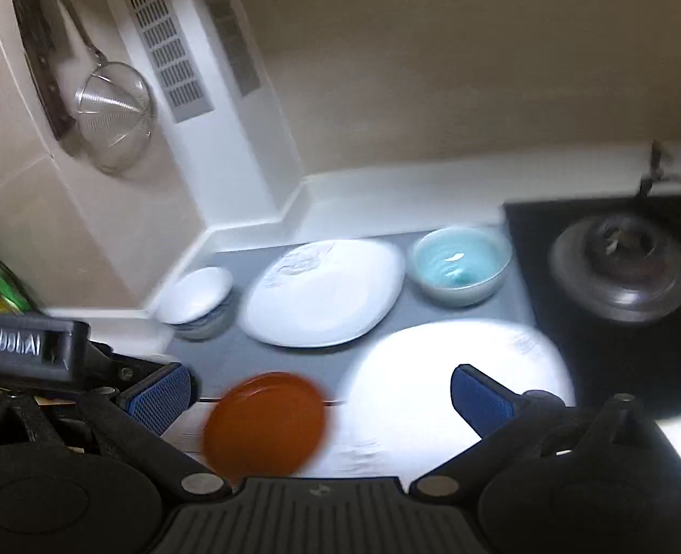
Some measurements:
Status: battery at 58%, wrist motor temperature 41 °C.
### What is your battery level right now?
58%.

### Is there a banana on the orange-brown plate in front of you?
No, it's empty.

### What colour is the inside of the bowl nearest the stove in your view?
Light turquoise.

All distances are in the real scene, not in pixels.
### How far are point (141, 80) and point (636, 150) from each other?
Roughly 32.1 inches

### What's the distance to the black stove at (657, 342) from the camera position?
Roughly 13.0 inches

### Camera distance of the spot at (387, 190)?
Roughly 28.1 inches

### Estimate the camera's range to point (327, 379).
Roughly 17.1 inches

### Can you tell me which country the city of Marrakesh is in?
Marrakesh is in Morocco.

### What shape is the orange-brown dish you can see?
Round.

